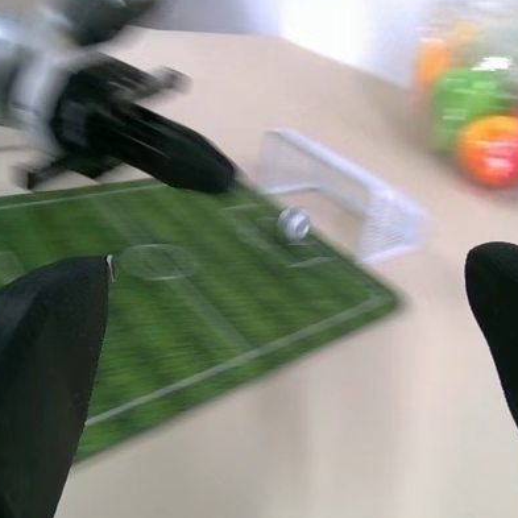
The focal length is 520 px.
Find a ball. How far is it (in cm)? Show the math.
Pixel: (294, 222)
Endpoints: (294, 207), (294, 241)
Size in pixels = 241 - 207 = 34 px
True size ≈ 2.5 cm
Depth = focal length · true size / size in pixels = 520 · 2.5 / 34 = 38.2 cm
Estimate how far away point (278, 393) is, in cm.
23.4
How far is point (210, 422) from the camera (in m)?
0.21
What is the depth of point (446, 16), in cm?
54.1
